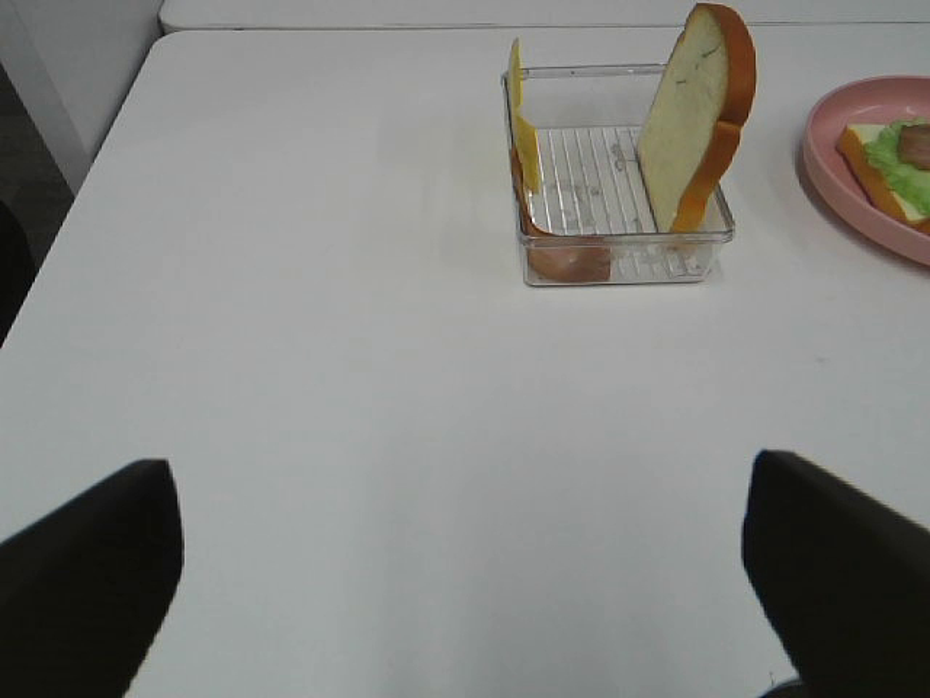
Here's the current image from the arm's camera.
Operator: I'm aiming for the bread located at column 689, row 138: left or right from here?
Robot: Right
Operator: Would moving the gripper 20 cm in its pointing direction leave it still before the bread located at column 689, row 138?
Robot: Yes
